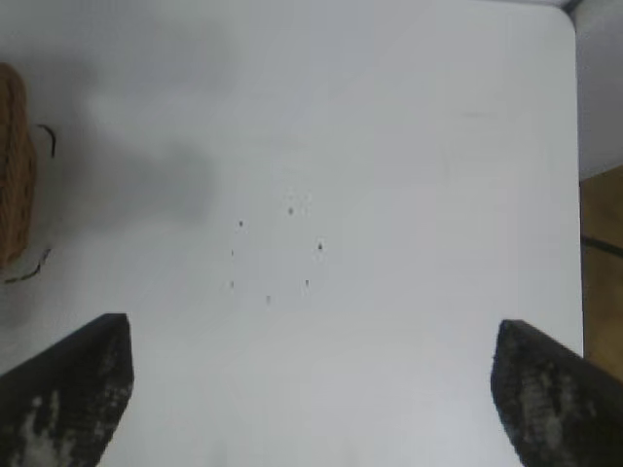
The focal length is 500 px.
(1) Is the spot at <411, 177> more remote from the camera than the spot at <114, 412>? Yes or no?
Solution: Yes
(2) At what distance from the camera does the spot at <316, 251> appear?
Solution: 39.8 cm
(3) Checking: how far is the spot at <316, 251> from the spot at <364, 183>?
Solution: 6.9 cm
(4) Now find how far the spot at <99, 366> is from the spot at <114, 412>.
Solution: 1.5 cm
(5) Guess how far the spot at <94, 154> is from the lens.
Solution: 40.6 cm
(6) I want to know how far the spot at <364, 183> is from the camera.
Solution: 41.0 cm
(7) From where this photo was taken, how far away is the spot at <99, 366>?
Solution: 10.4 cm
